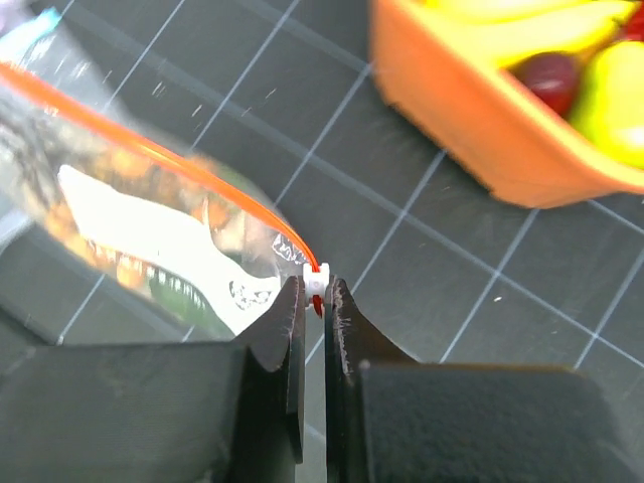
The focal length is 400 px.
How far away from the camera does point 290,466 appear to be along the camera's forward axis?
0.09m

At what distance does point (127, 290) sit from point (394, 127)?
0.31m

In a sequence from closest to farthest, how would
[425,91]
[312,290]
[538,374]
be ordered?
1. [538,374]
2. [312,290]
3. [425,91]

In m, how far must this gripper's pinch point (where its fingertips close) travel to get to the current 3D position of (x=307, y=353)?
0.24

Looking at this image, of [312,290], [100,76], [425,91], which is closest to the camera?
[312,290]

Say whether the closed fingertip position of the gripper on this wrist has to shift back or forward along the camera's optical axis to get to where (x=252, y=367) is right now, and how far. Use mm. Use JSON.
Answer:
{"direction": "back", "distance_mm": 109}

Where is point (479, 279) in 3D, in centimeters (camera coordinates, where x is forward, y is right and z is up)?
(37.0, 14.7, -3.6)

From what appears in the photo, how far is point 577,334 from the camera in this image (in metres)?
0.36

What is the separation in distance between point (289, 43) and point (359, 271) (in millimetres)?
243

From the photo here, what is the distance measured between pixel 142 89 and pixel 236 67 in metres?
0.10

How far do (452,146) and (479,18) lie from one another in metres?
0.10

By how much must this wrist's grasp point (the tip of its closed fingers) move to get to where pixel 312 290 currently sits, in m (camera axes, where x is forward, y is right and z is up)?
(-0.012, -0.001, 0.001)

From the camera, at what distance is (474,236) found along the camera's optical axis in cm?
37.4

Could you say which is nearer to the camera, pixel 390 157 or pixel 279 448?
pixel 279 448

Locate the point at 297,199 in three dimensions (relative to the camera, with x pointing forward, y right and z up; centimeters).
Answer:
(38.5, -2.6, 4.0)

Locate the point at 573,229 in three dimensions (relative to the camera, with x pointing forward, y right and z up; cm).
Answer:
(37.1, 23.7, 1.0)

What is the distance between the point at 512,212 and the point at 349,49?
0.23 meters

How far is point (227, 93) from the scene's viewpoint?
40.0 centimetres

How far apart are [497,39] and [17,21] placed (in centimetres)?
47.7

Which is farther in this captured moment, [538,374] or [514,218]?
[514,218]

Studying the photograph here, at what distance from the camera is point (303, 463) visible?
0.36 metres

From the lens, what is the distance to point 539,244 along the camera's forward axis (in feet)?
1.22

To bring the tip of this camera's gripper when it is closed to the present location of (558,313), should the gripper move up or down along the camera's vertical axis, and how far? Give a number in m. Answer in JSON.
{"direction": "down", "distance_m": 0.049}

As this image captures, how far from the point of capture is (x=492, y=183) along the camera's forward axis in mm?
340

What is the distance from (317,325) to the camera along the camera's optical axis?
1.220ft

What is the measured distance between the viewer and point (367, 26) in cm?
40.1

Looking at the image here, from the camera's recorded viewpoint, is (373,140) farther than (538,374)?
Yes
